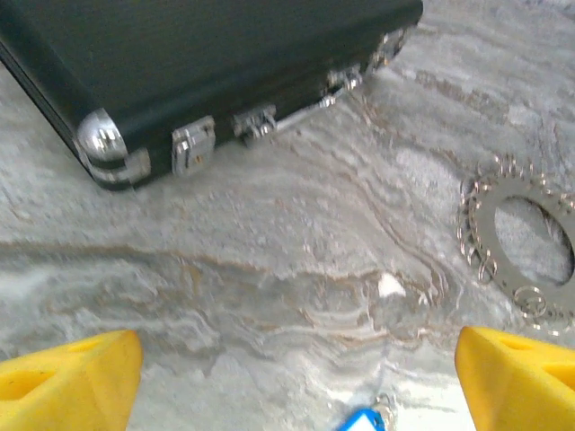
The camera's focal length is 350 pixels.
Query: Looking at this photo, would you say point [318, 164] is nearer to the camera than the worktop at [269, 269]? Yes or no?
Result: No.
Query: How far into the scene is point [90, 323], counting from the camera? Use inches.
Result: Looking through the camera, point [90, 323] is about 7.2 inches away.
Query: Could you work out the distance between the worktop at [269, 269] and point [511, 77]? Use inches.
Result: Between the worktop at [269, 269] and point [511, 77], the distance is 15.7 inches.
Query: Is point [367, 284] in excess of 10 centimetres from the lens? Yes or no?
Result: Yes.
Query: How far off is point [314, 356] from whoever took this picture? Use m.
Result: The distance from the camera to point [314, 356] is 0.212 metres.
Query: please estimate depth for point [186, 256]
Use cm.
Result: Measured from the camera, point [186, 256] is 21.4 centimetres away.
